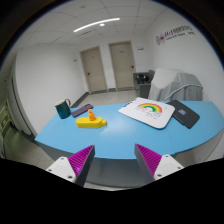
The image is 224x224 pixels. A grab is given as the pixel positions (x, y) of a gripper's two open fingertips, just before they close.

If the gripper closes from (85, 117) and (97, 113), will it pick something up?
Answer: Yes

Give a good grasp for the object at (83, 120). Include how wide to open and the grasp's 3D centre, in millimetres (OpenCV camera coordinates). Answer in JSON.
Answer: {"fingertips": [[86, 116], [96, 115]], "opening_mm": 61, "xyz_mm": [-103, 21, 424]}

